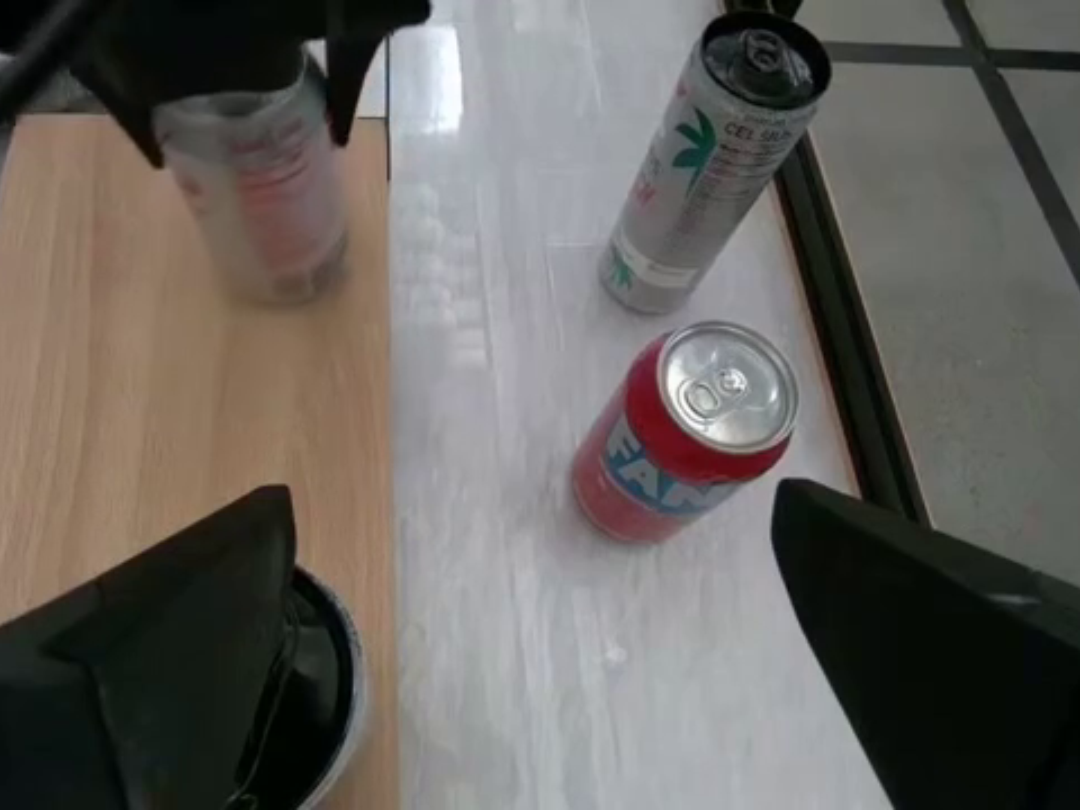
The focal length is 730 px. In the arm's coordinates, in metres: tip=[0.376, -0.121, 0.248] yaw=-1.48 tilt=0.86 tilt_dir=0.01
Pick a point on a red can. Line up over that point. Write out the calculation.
Red can: pixel (687, 437)
Spot straight below the gripper: (440, 710)
Offset right in the image: about 0.080 m
Offset up in the image: about 0.079 m
Image right, in the arm's axes = (cos(yaw), sin(yaw)) = (cos(-1.48), sin(-1.48)) = (0.091, -0.996)
Image up, in the arm's axes = (-sin(yaw), cos(yaw)) = (0.996, 0.091)
Move = offset right * image right + offset up * image up = 0.080 * (0.091, -0.996) + 0.079 * (0.996, 0.091) = (0.086, -0.072) m
Target = tip + move = (0.376, -0.121) + (0.086, -0.072) = (0.462, -0.193) m
Length of the move = sqrt(0.086^2 + (-0.072)^2) = 0.112 m
Already lined up (within 0.02 m)? 0.112 >= 0.02, so no
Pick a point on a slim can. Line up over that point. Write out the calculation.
Slim can: pixel (752, 82)
Spot straight below the gripper: (440, 710)
Offset right in the image: about 0.109 m
Offset up in the image: about 0.217 m
Image right, in the arm's axes = (cos(yaw), sin(yaw)) = (cos(-1.48), sin(-1.48)) = (0.091, -0.996)
Image up, in the arm's axes = (-sin(yaw), cos(yaw)) = (0.996, 0.091)
Move = offset right * image right + offset up * image up = 0.109 * (0.091, -0.996) + 0.217 * (0.996, 0.091) = (0.226, -0.089) m
Target = tip + move = (0.376, -0.121) + (0.226, -0.089) = (0.602, -0.210) m
Length of the move = sqrt(0.226^2 + (-0.089)^2) = 0.243 m
Already lined up (within 0.02 m)? 0.243 >= 0.02, so no
